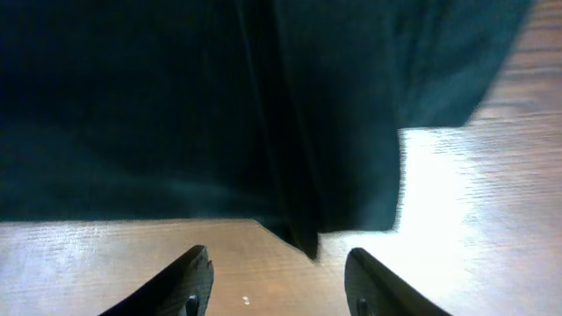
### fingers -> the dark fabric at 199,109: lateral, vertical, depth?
0.03 meters to the left, 0.05 meters up, 0.02 meters forward

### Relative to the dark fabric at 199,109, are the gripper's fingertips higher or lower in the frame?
lower

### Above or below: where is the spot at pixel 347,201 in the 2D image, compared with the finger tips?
above

